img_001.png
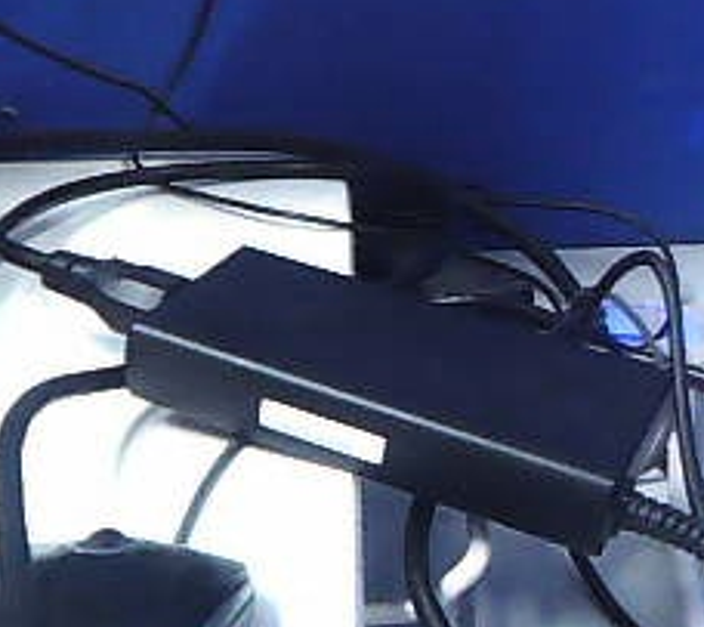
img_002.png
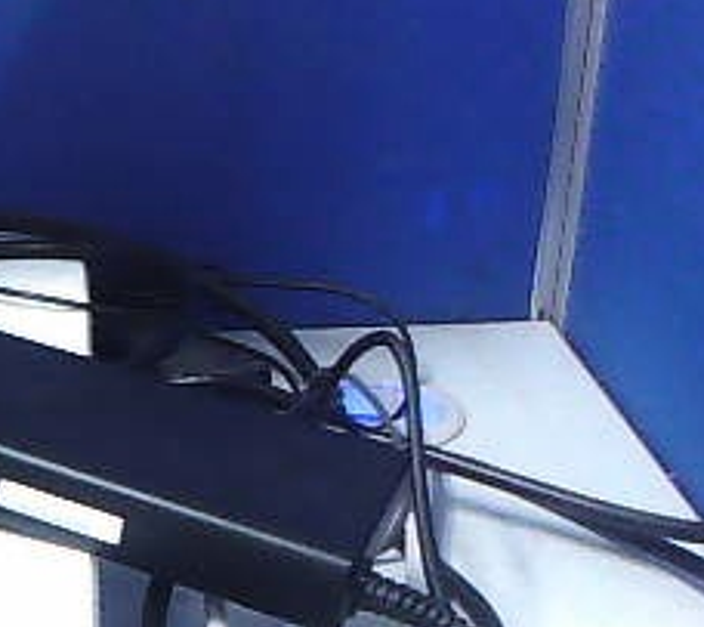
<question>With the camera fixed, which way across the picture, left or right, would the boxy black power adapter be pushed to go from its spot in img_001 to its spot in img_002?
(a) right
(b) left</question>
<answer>b</answer>
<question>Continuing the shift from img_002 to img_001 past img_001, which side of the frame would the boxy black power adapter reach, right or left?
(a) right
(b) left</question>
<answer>a</answer>
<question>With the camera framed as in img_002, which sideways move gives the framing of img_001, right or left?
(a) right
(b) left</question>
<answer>b</answer>
